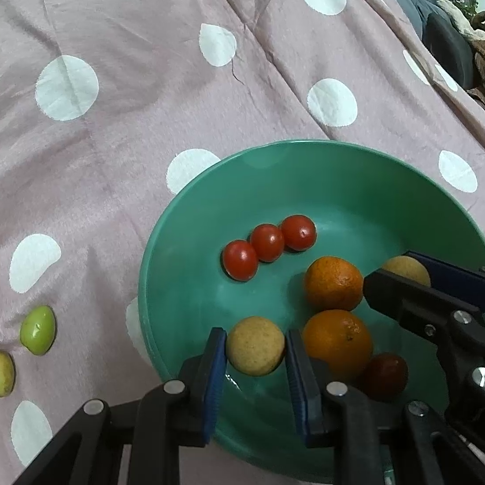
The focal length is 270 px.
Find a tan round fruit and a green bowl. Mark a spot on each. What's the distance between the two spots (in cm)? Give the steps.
Tan round fruit: at (254, 342), depth ≈ 10.5 cm
Green bowl: at (372, 206), depth ≈ 20.6 cm
Difference across the image ≈ 12.5 cm
Depth difference = 20.6 − 10.5 = 10.1 cm
Total distance = √(difference across the image² + depth difference²) = √(12.5² + 10.1²) = 16.1 cm
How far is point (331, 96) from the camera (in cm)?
28.4
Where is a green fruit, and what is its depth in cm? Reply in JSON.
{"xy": [38, 327], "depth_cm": 16.9}
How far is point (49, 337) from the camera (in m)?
0.178
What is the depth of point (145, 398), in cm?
6.9
